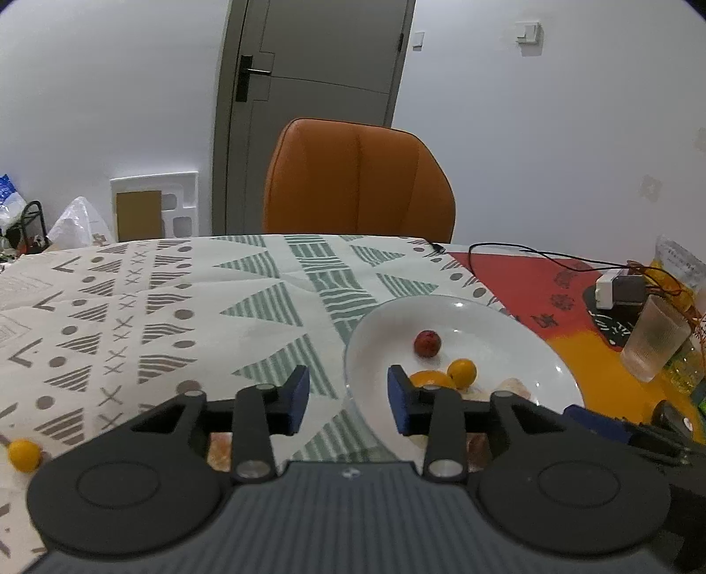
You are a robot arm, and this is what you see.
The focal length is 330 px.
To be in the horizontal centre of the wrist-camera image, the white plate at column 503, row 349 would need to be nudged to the left.
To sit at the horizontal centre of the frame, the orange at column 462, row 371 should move left.
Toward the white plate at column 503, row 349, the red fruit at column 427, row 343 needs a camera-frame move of 81mm right, 11mm down and 11mm forward.
